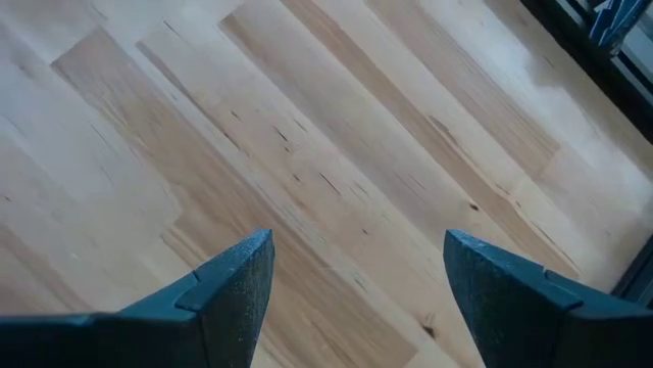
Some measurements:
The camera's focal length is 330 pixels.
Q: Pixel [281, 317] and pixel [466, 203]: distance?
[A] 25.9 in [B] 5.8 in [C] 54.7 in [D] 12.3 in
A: [B]
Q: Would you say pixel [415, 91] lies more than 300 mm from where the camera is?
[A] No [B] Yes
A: [A]
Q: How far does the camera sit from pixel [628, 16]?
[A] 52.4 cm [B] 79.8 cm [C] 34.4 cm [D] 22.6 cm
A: [D]
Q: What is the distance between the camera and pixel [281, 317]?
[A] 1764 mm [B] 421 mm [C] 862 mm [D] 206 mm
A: [D]
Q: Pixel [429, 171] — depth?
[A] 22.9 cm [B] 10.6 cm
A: [A]
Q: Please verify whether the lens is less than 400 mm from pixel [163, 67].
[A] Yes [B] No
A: [A]
